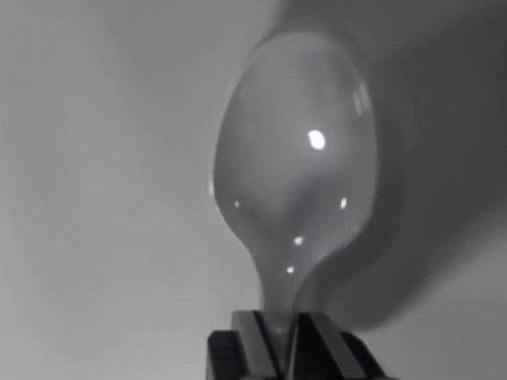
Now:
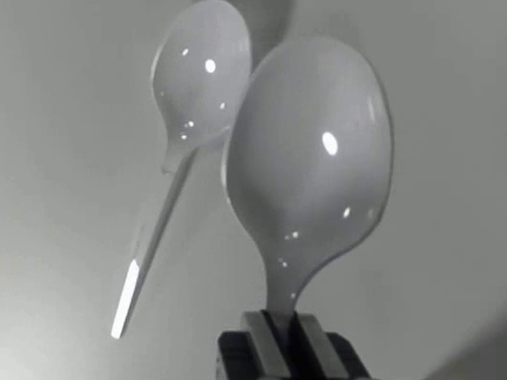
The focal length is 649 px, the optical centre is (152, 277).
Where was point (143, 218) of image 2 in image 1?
out of view
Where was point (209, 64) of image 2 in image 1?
[305, 134]
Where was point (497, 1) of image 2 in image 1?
out of view
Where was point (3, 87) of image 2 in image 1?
[16, 224]
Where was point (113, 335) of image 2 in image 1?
out of view
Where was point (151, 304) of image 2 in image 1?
out of view
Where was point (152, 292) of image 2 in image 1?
out of view
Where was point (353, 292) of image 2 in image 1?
out of view
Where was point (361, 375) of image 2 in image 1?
on the gripper
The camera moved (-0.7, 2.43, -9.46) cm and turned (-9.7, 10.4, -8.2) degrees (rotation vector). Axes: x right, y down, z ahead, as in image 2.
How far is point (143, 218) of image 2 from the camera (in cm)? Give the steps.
Match in image 1: out of view, so can't triangulate
Depth by eye ~ 28.4 cm
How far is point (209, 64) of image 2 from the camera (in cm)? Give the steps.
Match in image 1: (305, 134)
Lens distortion: small
Corrected for the turn = (305, 134) rotated by (9.7, -10.4, 8.2) degrees = (216, 35)
Parallax in y = 35 - 64 = -29 px
Pixels from centre = 35 - 277 = -242 px
Depth = (focal length * move down - pixels from centre * move ahead) / parallax = (649 * 2.43 - (-242) * (-9.46)) / (-29) = (1577.07 - 2289.32) / (-29) = -712.25 / (-29) = 24.6 cm
